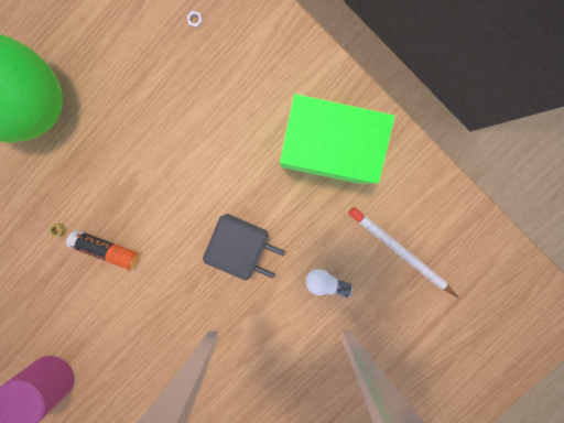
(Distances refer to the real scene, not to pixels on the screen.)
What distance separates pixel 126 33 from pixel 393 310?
0.962ft

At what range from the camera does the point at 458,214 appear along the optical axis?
0.784 feet

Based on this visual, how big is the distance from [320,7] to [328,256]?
821 millimetres

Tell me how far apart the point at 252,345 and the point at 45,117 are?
220 millimetres

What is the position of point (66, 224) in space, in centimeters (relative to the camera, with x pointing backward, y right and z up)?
(-24.2, -16.8, -1.0)

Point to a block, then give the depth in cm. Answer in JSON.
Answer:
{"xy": [336, 140], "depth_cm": 18.0}

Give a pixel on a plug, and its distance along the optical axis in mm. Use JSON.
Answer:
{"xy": [238, 248], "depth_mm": 224}

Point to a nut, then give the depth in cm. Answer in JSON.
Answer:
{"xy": [55, 232], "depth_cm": 24.0}

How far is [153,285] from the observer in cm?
24.6

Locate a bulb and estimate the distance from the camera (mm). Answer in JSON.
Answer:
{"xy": [327, 284], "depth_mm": 227}

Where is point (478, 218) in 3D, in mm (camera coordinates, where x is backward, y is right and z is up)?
(-239, 152, -6)

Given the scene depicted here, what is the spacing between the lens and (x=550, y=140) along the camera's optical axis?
0.851 m

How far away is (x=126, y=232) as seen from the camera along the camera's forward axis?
0.794 ft

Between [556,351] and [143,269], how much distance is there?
0.337 m

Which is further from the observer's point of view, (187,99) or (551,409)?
(551,409)

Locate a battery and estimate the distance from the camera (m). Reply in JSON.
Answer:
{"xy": [102, 249], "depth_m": 0.229}

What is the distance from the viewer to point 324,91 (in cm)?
23.1

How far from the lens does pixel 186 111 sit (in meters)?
0.233

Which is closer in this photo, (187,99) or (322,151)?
(322,151)

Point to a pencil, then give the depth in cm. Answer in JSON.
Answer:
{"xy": [401, 250], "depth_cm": 23.5}

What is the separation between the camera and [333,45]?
8.97 inches

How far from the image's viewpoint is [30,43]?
9.02 inches
